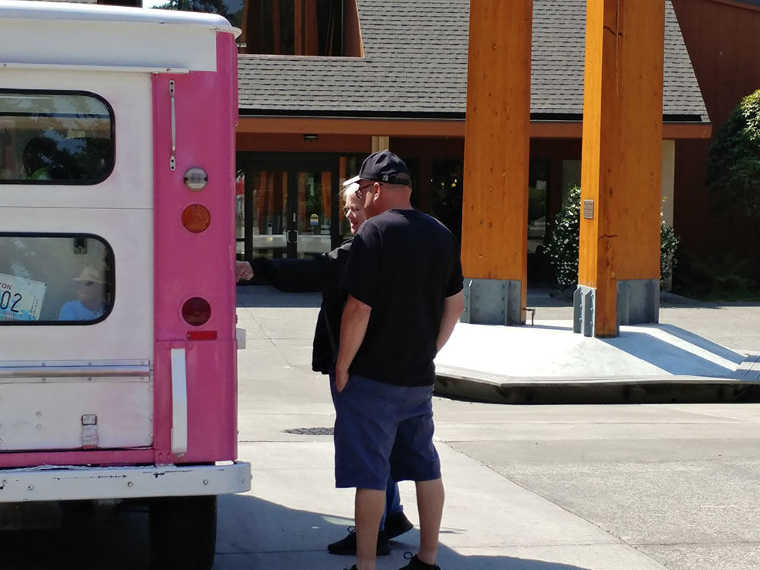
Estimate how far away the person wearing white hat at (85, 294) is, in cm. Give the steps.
Edge pixels: (87, 266), (87, 321)
Real span ≈ 22.2 cm
Apparent span = 321 - 266 = 55 px
Focal length ≈ 1110 px
Distance from the camera = focal length * real span / apparent span = 1110 * 22.2 / 55 = 448.0 cm
